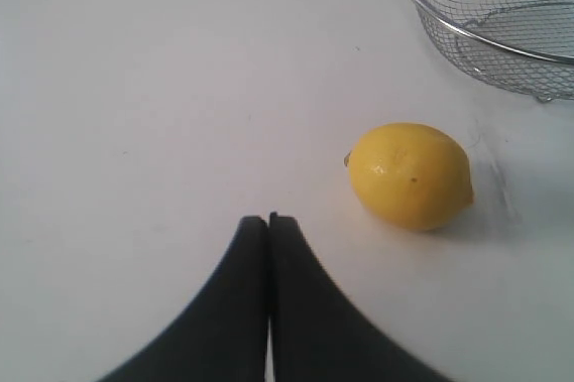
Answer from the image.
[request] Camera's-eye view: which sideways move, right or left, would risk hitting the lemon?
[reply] Right
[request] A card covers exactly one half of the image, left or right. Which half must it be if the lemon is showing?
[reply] Left
